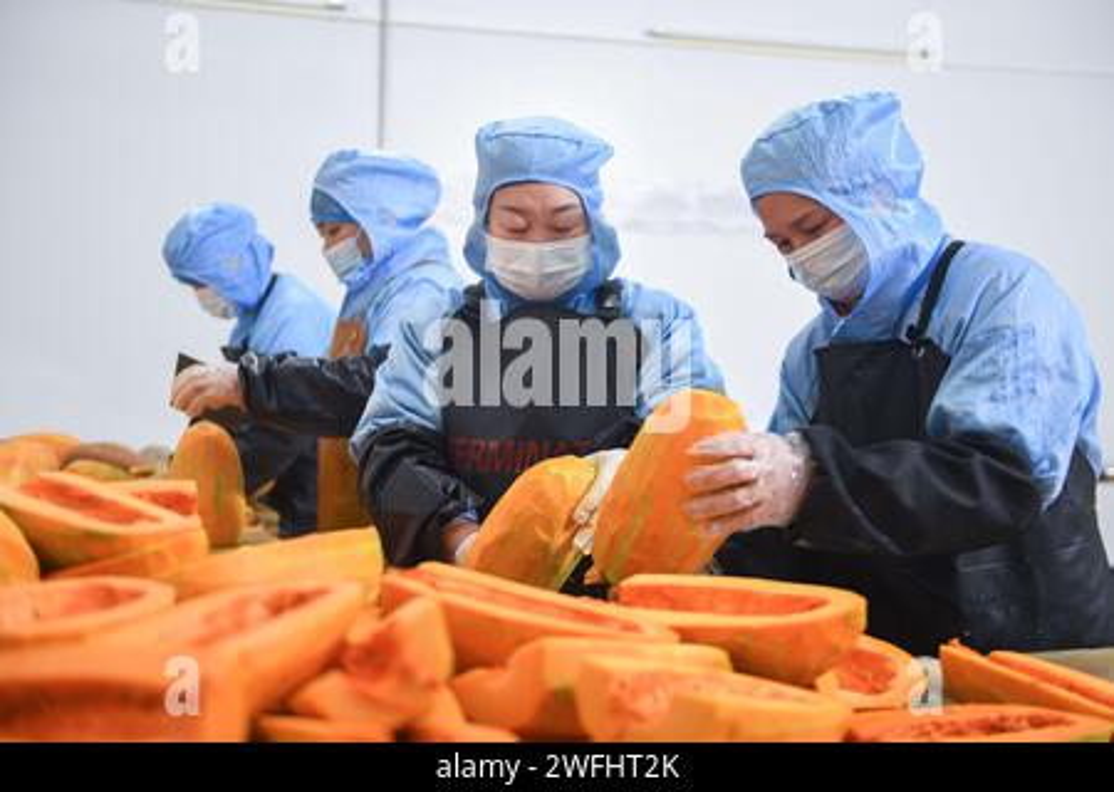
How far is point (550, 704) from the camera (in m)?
0.591
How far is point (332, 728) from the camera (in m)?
0.550
